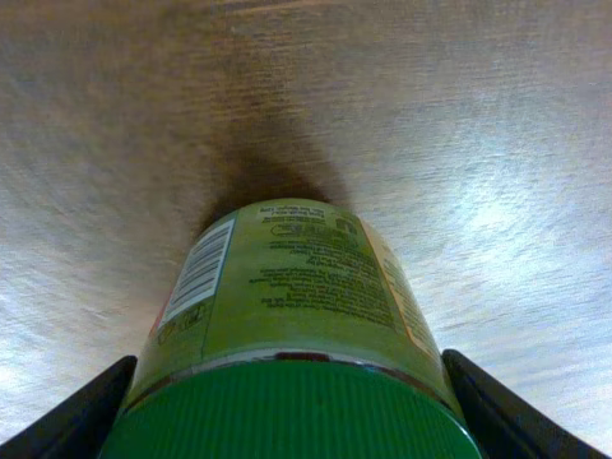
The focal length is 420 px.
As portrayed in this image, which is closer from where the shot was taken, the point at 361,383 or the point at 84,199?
the point at 361,383

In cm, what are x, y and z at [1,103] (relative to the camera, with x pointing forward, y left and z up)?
(9.2, 7.0, 2.9)

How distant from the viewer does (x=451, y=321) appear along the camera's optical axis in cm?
16.2

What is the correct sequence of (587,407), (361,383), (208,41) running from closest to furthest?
(361,383) → (208,41) → (587,407)

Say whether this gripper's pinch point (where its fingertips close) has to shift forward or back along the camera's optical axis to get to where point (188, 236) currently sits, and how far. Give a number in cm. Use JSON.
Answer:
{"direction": "forward", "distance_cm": 2.4}

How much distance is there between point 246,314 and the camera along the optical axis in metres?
0.07

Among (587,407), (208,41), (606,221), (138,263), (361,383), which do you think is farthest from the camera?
(587,407)

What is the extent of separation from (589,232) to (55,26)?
0.585ft

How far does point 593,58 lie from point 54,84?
144mm

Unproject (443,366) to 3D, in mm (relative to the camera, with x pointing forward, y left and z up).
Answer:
(84, -28, -28)

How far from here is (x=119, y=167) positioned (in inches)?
4.13

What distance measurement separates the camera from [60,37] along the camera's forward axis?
0.09m

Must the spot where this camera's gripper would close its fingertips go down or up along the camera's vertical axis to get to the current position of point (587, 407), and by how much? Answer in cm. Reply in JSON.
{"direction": "down", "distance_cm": 5.8}

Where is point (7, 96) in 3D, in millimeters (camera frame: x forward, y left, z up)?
(91, 68, 30)

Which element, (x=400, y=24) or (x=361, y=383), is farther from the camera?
(x=400, y=24)

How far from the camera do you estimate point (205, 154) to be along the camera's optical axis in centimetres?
10.8

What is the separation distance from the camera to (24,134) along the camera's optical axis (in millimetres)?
96

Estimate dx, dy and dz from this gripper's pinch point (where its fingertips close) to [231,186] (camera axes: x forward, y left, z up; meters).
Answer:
(0.019, 0.017, 0.046)

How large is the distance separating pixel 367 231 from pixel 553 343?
0.13m

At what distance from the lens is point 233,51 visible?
0.10 meters

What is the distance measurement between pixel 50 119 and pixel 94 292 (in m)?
0.05

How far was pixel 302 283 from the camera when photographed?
8.0 centimetres

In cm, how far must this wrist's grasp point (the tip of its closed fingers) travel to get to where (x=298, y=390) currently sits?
3.7

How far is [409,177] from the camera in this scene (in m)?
0.13

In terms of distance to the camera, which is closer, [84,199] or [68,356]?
[84,199]

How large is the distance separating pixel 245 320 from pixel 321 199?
0.193 feet
